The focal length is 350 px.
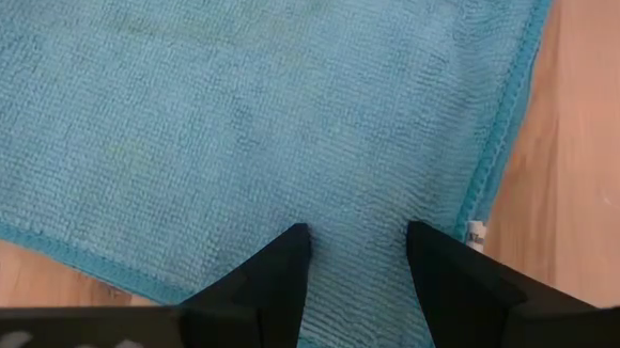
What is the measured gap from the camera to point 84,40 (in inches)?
4.72

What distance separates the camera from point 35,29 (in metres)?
0.12

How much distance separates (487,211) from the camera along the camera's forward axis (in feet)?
0.35

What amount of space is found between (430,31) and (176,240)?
0.353 ft

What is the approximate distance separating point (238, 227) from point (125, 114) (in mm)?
53

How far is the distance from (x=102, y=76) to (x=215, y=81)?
1.50 inches

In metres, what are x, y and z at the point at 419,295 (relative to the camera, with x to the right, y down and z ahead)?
(0.030, 0.033, 0.093)

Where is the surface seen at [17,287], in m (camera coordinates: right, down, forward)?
(-0.091, 0.035, 0.110)

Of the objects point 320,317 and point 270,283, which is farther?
point 320,317

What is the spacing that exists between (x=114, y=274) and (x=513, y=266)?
12.4 cm

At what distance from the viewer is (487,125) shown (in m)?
0.11

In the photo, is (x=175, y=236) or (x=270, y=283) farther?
(x=175, y=236)

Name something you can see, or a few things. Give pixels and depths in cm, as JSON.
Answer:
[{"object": "small white tag", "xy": [476, 234], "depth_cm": 10.4}]

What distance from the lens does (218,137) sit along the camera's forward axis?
0.11 m

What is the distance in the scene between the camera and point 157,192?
11.2 centimetres

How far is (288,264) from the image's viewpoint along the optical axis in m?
0.08

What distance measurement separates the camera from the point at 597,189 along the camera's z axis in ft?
0.35
